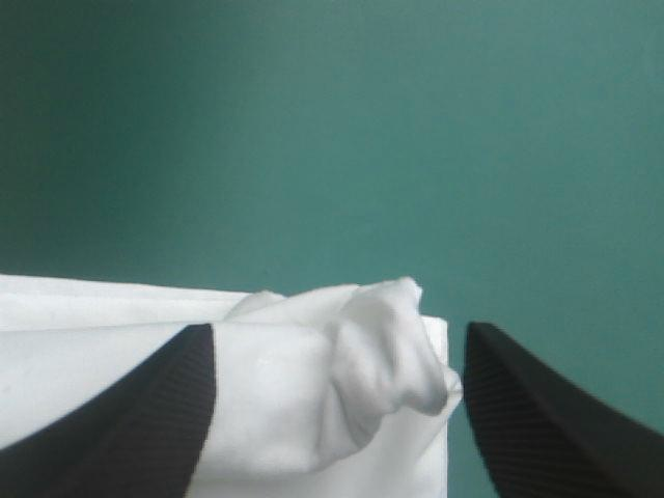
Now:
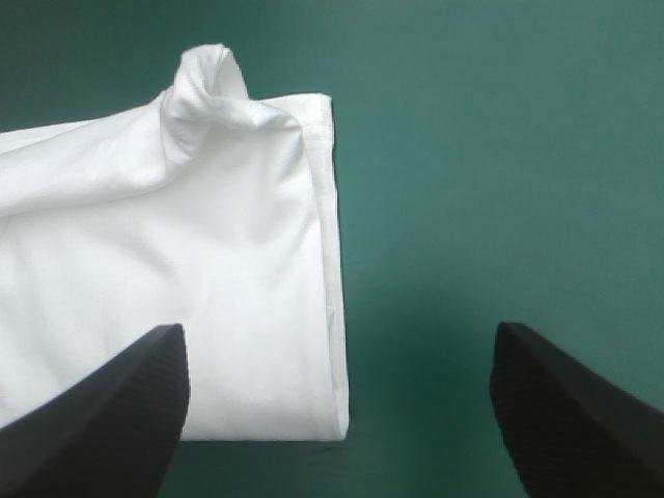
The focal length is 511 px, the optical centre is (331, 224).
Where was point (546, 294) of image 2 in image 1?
out of view
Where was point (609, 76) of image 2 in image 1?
out of view
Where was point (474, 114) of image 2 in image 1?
[580, 377]
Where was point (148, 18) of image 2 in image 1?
[209, 169]
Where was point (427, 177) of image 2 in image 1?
hidden
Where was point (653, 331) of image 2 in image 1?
out of view
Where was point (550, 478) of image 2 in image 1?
on the gripper
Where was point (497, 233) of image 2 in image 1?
out of view
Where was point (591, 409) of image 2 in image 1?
on the gripper
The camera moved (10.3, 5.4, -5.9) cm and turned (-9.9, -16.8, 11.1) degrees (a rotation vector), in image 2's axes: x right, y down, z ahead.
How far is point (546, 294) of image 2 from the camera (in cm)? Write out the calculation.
In image 1: out of view, so can't triangulate
Depth ≈ 22.1 cm
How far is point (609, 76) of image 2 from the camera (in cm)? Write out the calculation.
In image 1: out of view, so can't triangulate
Depth ≈ 23.4 cm
